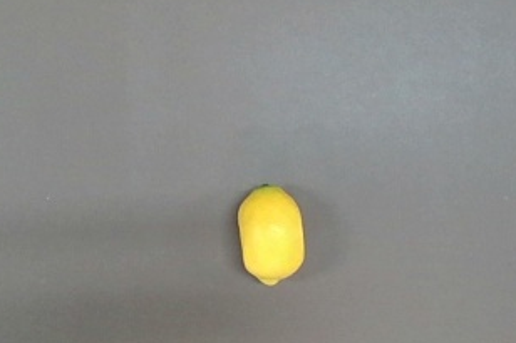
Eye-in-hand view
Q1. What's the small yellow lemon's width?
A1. 5.7 cm.

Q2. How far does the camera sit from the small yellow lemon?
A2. 57.0 cm.

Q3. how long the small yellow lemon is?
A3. 8.6 cm.

